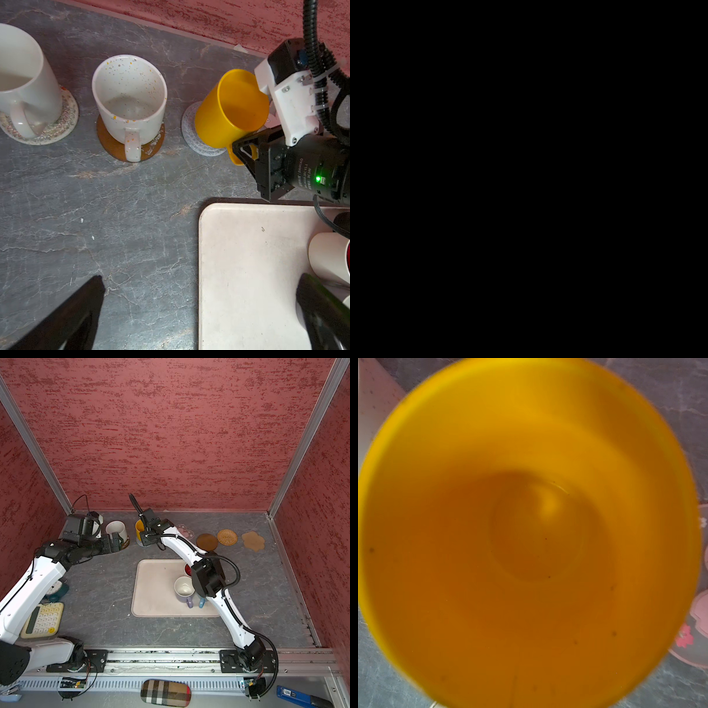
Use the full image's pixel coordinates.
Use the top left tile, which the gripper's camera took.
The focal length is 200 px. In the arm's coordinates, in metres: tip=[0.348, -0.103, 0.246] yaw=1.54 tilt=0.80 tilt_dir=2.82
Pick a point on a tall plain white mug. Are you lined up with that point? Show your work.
Tall plain white mug: pixel (1, 69)
Going straight down, the gripper lands at: (158, 251)
Gap right in the image ≈ -0.217 m
Gap up in the image ≈ 0.213 m
Image right, in the arm's axes = (cos(yaw), sin(yaw)) = (cos(1.54), sin(1.54)) = (0.031, 1.000)
Image up, in the arm's axes = (-sin(yaw), cos(yaw)) = (-1.000, 0.031)
Move = gap right × image right + gap up × image up = -0.217 × (0.031, 1.000) + 0.213 × (-1.000, 0.031) = (-0.220, -0.210) m
New position = tip + move = (0.348, -0.103) + (-0.220, -0.210) = (0.128, -0.313) m
Distance to move = √((-0.220)² + (-0.210)²) = 0.304 m
Lined up (within 0.02 m)? 0.304 ≥ 0.02, so no
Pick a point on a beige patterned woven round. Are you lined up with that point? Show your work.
Beige patterned woven round: pixel (59, 127)
Going straight down, the gripper lands at: (158, 251)
Gap right in the image ≈ -0.163 m
Gap up in the image ≈ 0.174 m
Image right, in the arm's axes = (cos(yaw), sin(yaw)) = (cos(1.54), sin(1.54)) = (0.031, 1.000)
Image up, in the arm's axes = (-sin(yaw), cos(yaw)) = (-1.000, 0.031)
Move = gap right × image right + gap up × image up = -0.163 × (0.031, 1.000) + 0.174 × (-1.000, 0.031) = (-0.179, -0.158) m
New position = tip + move = (0.348, -0.103) + (-0.179, -0.158) = (0.169, -0.261) m
Distance to move = √((-0.179)² + (-0.158)²) = 0.239 m
Lined up (within 0.02 m)? 0.239 ≥ 0.02, so no
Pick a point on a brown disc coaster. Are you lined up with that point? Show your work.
Brown disc coaster: pixel (110, 146)
Going straight down, the gripper lands at: (158, 251)
Gap right in the image ≈ -0.087 m
Gap up in the image ≈ 0.151 m
Image right, in the arm's axes = (cos(yaw), sin(yaw)) = (cos(1.54), sin(1.54)) = (0.031, 1.000)
Image up, in the arm's axes = (-sin(yaw), cos(yaw)) = (-1.000, 0.031)
Move = gap right × image right + gap up × image up = -0.087 × (0.031, 1.000) + 0.151 × (-1.000, 0.031) = (-0.154, -0.082) m
New position = tip + move = (0.348, -0.103) + (-0.154, -0.082) = (0.194, -0.185) m
Distance to move = √((-0.154)² + (-0.082)²) = 0.174 m
Lined up (within 0.02 m)? 0.174 ≥ 0.02, so no
